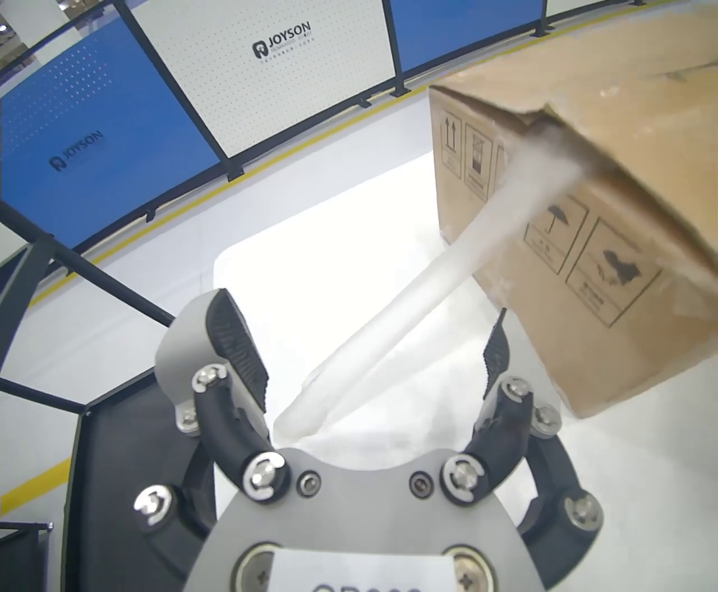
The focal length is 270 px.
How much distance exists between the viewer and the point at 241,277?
39.3 centimetres

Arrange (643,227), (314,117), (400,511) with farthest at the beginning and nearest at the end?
(314,117), (643,227), (400,511)

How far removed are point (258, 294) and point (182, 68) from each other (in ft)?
6.812

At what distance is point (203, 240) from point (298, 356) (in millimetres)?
1747

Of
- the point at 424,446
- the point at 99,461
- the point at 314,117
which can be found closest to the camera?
the point at 424,446

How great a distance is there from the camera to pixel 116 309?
4.973 feet

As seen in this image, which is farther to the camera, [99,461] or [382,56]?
[382,56]

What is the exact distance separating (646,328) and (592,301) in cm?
3.0

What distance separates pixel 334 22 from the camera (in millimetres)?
1677

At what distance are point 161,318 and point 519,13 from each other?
132.57 inches

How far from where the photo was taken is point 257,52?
1.634 meters

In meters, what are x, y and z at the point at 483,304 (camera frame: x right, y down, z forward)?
(0.117, 0.008, 0.267)

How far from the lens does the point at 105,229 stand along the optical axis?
1972mm

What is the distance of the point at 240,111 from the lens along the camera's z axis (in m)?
1.830

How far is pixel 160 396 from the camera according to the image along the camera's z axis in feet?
1.911

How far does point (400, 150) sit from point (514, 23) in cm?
183.4

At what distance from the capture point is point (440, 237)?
330 mm

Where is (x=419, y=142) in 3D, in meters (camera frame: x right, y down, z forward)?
(0.339, -0.970, 1.664)

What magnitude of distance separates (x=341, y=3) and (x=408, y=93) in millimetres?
760

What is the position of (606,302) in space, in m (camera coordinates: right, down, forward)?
(0.117, 0.003, 0.125)

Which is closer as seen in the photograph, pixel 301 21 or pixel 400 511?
pixel 400 511

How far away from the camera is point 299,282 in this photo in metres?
0.355

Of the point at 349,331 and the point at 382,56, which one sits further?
the point at 382,56
